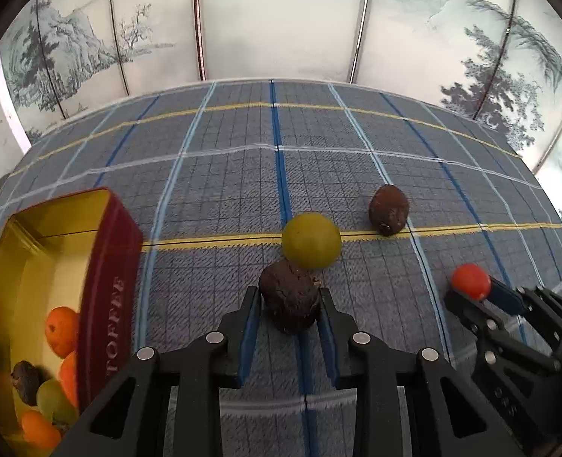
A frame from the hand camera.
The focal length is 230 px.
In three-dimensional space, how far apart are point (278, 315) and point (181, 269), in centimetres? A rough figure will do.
About 8 centimetres apart.

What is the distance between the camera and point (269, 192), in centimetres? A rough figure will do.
It's roughly 19 centimetres from the lens.

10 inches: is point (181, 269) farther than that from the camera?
No.

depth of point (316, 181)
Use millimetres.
Looks like 199 millimetres.

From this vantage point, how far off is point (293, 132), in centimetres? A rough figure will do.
25 centimetres from the camera.

